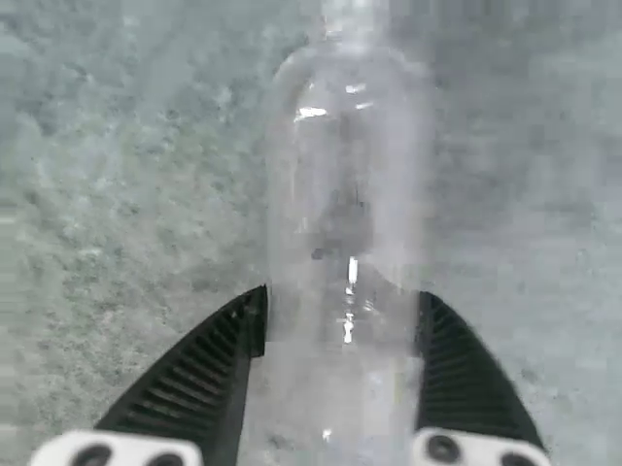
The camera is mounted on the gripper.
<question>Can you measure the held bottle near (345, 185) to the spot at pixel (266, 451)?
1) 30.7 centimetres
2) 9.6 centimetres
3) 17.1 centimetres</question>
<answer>2)</answer>
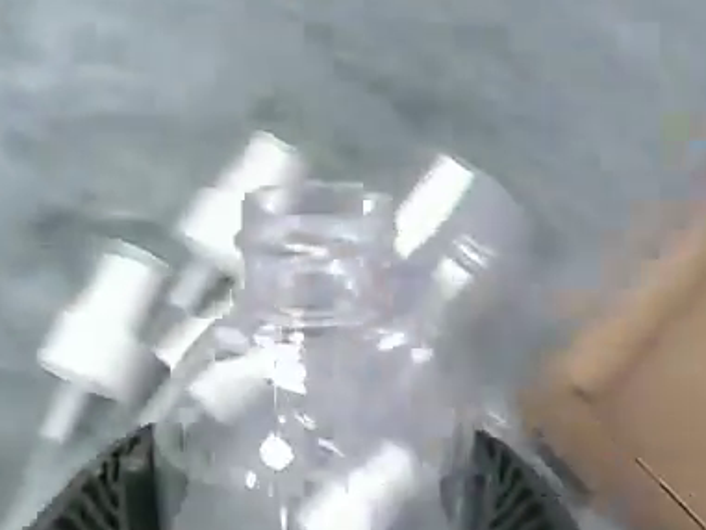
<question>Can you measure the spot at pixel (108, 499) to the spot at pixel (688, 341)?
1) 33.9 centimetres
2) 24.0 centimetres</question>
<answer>2)</answer>
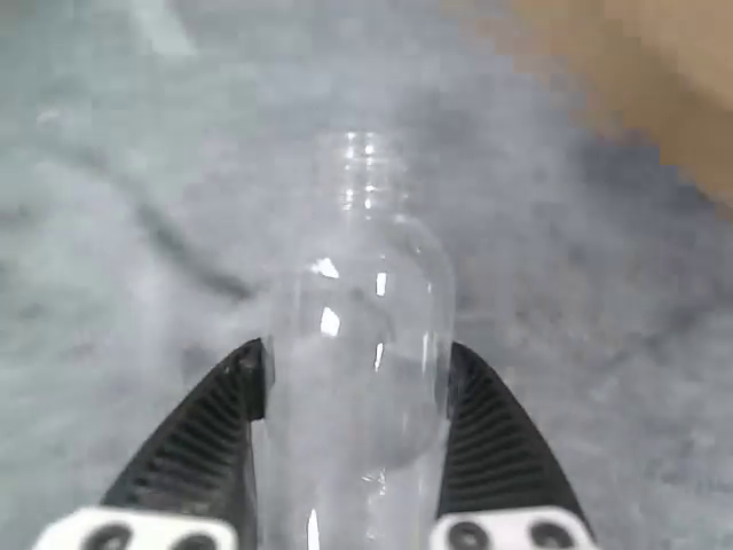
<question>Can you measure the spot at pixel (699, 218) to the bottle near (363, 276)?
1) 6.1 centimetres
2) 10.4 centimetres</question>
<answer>2)</answer>
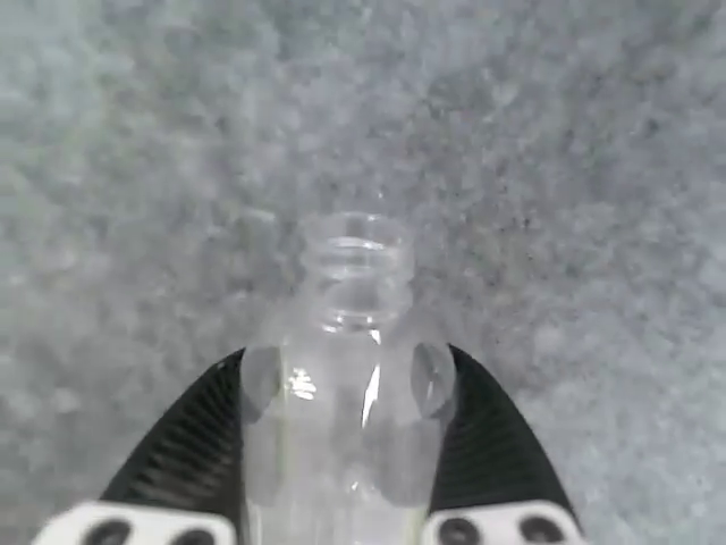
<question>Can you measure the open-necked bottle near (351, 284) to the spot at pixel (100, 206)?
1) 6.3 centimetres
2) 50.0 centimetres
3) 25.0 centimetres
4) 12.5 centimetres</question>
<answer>1)</answer>
